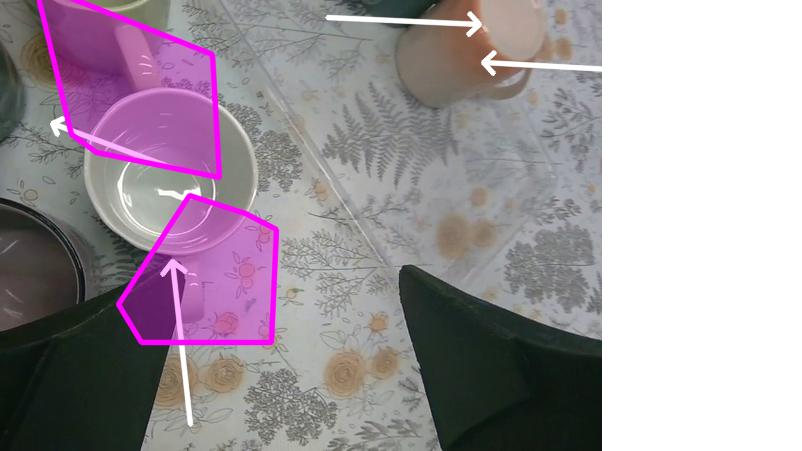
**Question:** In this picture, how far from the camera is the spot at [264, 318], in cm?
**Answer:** 29.7

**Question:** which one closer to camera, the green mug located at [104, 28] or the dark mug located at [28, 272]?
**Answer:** green mug

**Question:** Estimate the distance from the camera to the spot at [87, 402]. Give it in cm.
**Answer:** 8.2

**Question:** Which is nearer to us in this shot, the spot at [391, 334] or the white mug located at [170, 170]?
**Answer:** white mug located at [170, 170]

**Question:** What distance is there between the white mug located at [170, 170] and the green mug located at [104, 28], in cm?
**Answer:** 10.2

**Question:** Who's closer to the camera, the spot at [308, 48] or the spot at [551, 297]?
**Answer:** spot at [308, 48]

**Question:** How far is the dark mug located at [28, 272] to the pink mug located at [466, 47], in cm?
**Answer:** 35.5

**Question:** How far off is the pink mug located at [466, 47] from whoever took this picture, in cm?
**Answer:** 28.5

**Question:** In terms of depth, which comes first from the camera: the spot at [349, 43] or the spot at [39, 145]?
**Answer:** spot at [39, 145]

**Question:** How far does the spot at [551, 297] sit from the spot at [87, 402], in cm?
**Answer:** 48.6

